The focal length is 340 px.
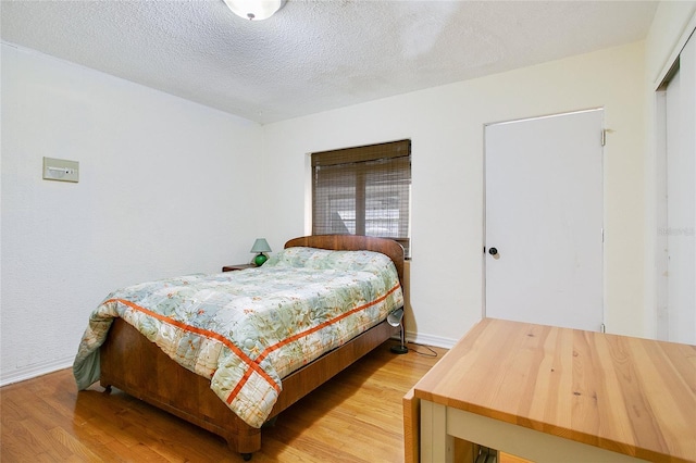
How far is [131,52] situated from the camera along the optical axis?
8.29 ft

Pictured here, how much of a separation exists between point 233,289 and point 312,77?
193 cm

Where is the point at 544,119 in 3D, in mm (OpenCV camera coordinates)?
(1571, -901, 2709)

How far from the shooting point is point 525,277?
9.14ft

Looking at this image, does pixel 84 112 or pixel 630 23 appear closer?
pixel 630 23

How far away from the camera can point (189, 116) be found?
3.52 m

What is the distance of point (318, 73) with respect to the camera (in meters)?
2.86

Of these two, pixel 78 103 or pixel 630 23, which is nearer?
pixel 630 23

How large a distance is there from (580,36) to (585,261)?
1594 mm

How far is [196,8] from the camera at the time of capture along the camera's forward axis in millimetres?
2000

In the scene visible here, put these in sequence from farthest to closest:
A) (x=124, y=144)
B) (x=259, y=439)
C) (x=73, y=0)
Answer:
(x=124, y=144)
(x=73, y=0)
(x=259, y=439)

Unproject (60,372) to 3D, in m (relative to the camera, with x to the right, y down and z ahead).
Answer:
(-2.22, 1.08, 2.61)

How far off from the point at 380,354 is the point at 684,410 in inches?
96.6

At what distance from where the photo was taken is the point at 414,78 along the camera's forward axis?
296cm

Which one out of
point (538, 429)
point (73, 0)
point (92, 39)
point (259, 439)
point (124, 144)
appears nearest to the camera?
point (538, 429)

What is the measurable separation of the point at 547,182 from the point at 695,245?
1.18 m

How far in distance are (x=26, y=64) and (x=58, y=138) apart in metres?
0.53

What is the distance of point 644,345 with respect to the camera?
3.36 ft

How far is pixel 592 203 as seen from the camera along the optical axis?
2.54m

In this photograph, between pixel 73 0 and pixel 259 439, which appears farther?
pixel 73 0

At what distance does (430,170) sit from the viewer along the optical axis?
318 centimetres

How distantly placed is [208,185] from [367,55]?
2.17 metres

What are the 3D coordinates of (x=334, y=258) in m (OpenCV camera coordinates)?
(-0.13, 0.26, 3.25)
